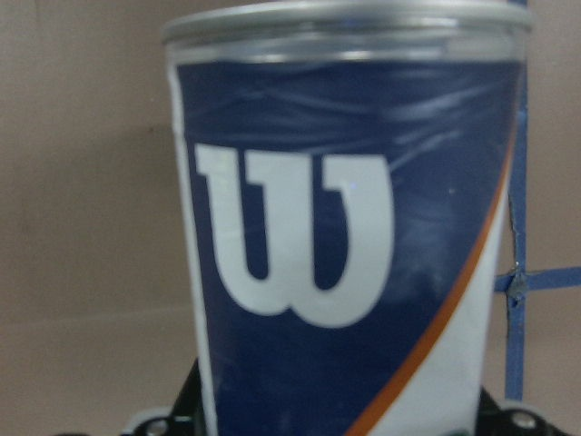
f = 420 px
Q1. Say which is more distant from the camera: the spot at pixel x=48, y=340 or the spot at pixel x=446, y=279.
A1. The spot at pixel x=48, y=340

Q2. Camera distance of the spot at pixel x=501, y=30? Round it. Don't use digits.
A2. Six inches

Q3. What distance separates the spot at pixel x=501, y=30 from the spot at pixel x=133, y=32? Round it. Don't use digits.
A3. Six inches

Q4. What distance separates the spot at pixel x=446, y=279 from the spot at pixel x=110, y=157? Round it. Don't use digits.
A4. Five inches

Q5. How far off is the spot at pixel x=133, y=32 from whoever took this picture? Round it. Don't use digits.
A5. Six inches

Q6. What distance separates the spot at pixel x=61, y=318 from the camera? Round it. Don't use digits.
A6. Seven inches

